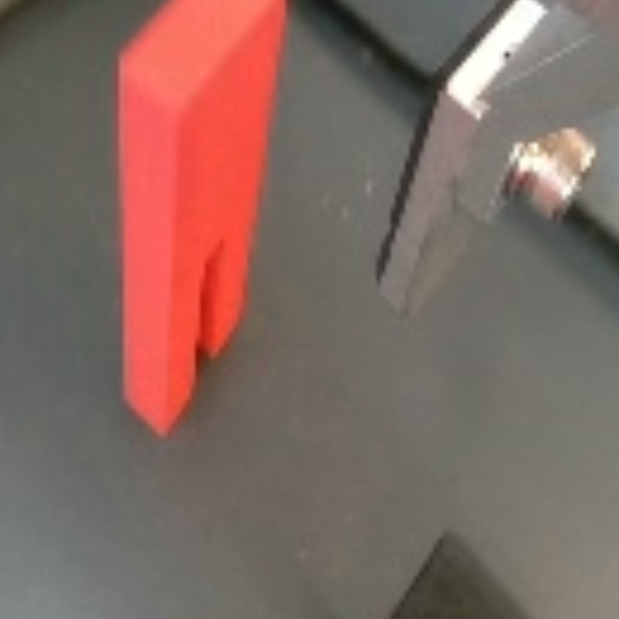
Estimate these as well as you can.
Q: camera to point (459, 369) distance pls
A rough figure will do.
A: 10 in
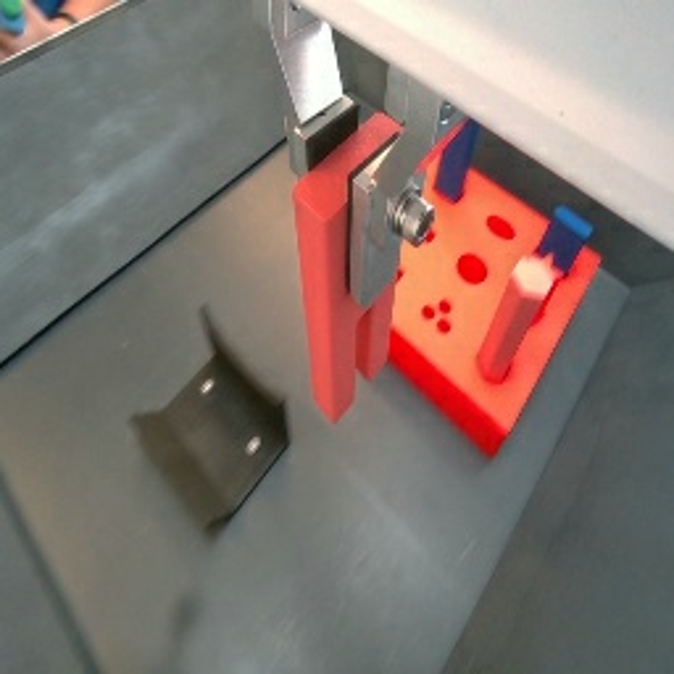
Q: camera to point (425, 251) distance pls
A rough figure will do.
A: 19 in
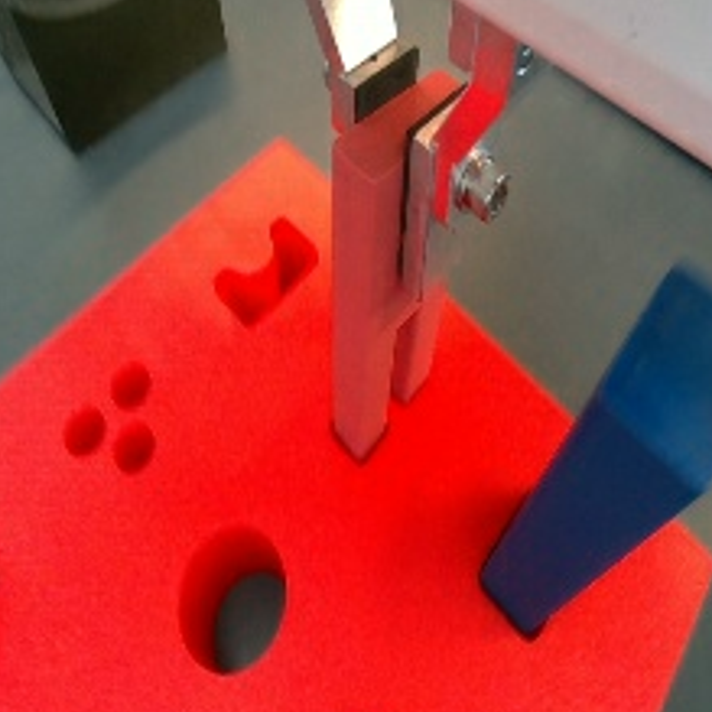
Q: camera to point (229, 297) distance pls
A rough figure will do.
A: 9 in
